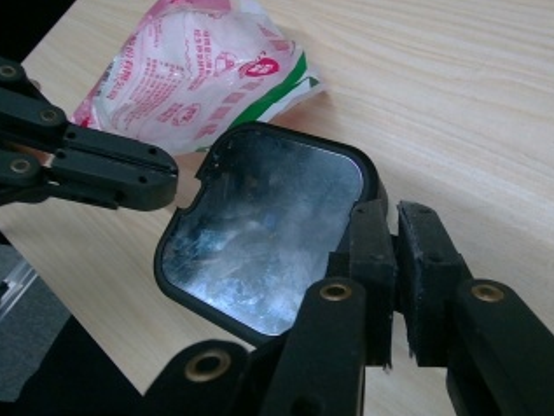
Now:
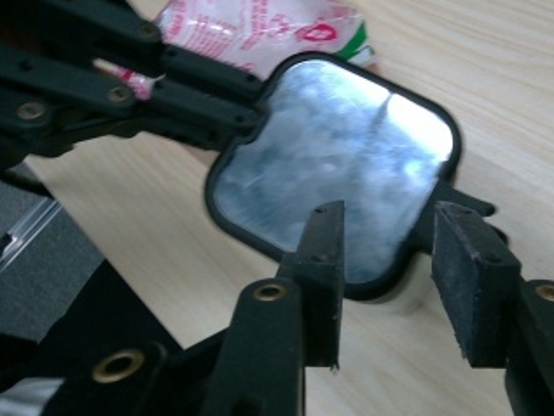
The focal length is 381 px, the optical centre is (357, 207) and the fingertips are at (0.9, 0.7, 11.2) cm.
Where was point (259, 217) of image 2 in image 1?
[195, 280]
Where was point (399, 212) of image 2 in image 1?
[314, 258]
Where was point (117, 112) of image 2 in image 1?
[20, 182]
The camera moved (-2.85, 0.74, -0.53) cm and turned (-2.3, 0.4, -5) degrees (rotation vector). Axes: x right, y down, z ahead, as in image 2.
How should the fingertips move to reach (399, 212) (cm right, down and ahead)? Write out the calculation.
In image 1: (314, 258)
Lens distortion: small
Without the rotation = (314, 258) rotated by (2.3, -0.4, 5) degrees = (308, 239)
Shift in x = 308 - 399 = -91 px
Pixels from centre = 308 - 357 = -49 px
Depth = (focal length × move right - pixels from centre × move ahead) / shift = (381 × (-2.85) - (-49) × (-0.53)) / (-91) = (-1085.85 - 25.97) / (-91) = -1111.82 / (-91) = 12.2 cm
Right of the camera = (x - centre x) × depth / focal length = (399 - 357) × 12.2 / 381 = 1.3 cm
Down from the camera = (y - centre y) × depth / focal length = (212 - 207) × 12.2 / 381 = 0.2 cm
Offset = (right, down, depth) - fingertips = (1.3, 0.2, 12.2) - (0.9, 0.7, 11.2) = (0.4, -0.5, 1.0) cm
Would the fingertips close on that exact spot? maybe
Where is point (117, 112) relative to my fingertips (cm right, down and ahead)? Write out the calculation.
In image 1: (20, 182)
Lens distortion: small
Without the rotation = (20, 182) rotated by (2.3, -0.4, 5) degrees = (18, 137)
Shift in x = 18 - 117 = -99 px
Pixels from centre = 18 - 357 = -339 px
Depth = (focal length × move right - pixels from centre × move ahead) / shift = (381 × (-2.85) - (-339) × (-0.53)) / (-99) = (-1085.85 - 179.67) / (-99) = -1265.52 / (-99) = 12.8 cm
Right of the camera = (x - centre x) × depth / focal length = (117 - 357) × 12.8 / 381 = -8.1 cm
Down from the camera = (y - centre y) × depth / focal length = (112 - 207) × 12.8 / 381 = -3.2 cm
Offset = (right, down, depth) - fingertips = (-8.1, -3.2, 12.8) - (0.9, 0.7, 11.2) = (-9.0, -3.9, 1.6) cm
Would the fingertips close on that exact spot? no
